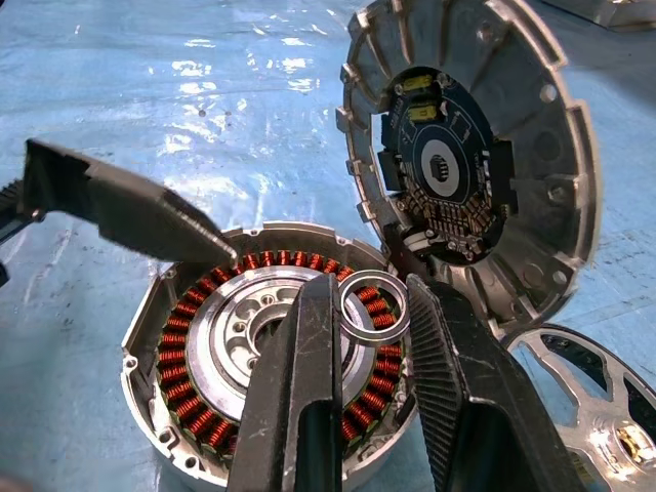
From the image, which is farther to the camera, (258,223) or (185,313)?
(258,223)

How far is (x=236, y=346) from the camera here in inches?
4.93

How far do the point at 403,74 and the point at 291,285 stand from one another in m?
0.076

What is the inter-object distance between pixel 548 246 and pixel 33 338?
6.87 inches

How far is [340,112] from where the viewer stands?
0.135 metres

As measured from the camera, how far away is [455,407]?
0.061 m

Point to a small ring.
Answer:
(373, 305)

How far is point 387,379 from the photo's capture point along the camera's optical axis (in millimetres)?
122

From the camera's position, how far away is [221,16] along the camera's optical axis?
1.449 ft

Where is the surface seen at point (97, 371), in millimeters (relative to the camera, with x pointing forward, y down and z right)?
(145, 45, -82)

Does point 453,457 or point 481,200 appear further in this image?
point 481,200

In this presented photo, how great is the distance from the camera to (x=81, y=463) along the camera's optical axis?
0.124m

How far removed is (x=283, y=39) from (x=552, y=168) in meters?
0.392

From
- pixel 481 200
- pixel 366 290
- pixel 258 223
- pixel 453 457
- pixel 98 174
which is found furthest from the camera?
pixel 258 223

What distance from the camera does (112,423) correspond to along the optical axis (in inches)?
5.24

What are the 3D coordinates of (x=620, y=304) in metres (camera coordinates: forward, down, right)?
(0.188, 0.027, 0.139)

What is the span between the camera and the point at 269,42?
395 mm

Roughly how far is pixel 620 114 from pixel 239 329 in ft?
1.233
